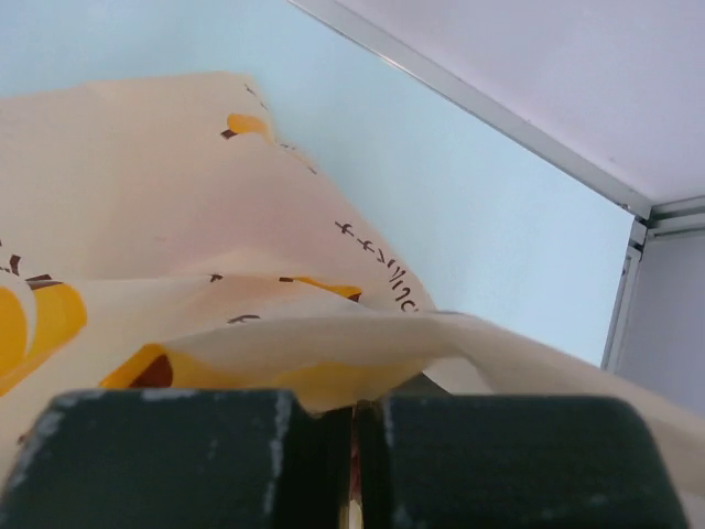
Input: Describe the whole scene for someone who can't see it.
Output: Two dark gripper fingers reach in from the bottom of the view towards a crumpled, cream-coloured sheet or bag printed with yellow shapes and dark lettering. Behind it is a plain pale blue surface, with whitish panels and silvery framing at the upper right.
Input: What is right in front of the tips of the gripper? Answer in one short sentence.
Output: A crinkled, pale sheet or bag with a yellow and brown print is right in front of the gripper tips.
Input: How far off is the bag at <219, 241> from the surface at <267, 240>?
Output: around 2.9 cm
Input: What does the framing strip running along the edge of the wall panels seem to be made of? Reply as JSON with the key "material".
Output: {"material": "metal"}
Input: Find the depth of the surface at <173, 222>.
Output: around 26.7 cm
Input: Range to the bag at <219, 241>?
Output: around 27.1 cm
